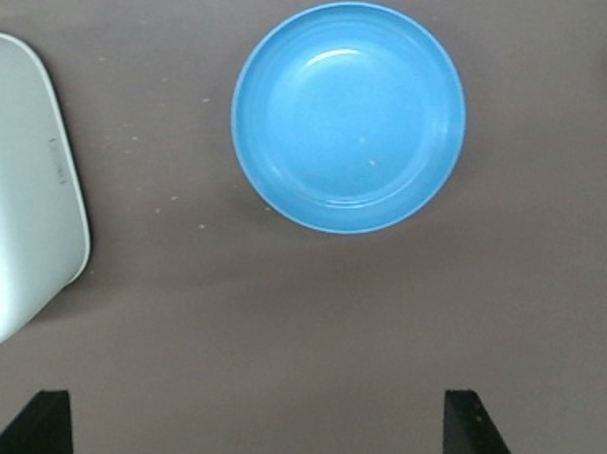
Looking at this image, if the gripper moves 97 cm forward, will the fingertips stop short of the blue plate @ (350, 117)?
No
Which lateral side of the blue plate @ (350, 117), as seen in the photo, are the fingertips on?
Left
